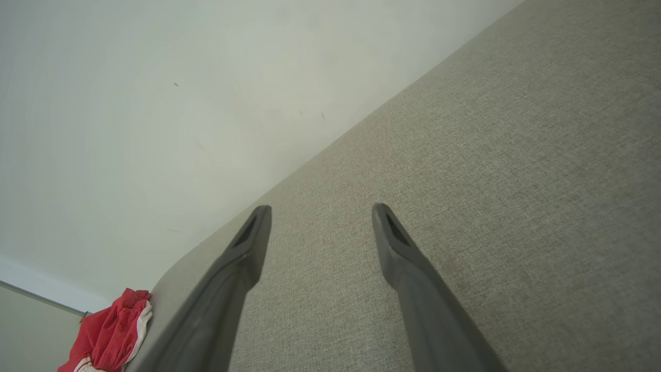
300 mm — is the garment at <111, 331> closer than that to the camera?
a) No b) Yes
a
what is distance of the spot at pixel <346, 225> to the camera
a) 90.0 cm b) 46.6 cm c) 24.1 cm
c
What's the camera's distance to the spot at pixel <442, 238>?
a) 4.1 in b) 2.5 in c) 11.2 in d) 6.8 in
d
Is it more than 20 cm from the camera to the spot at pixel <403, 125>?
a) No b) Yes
b
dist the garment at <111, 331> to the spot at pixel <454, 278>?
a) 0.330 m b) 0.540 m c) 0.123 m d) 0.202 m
b
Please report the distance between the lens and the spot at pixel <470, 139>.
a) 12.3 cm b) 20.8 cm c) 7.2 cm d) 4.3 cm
b
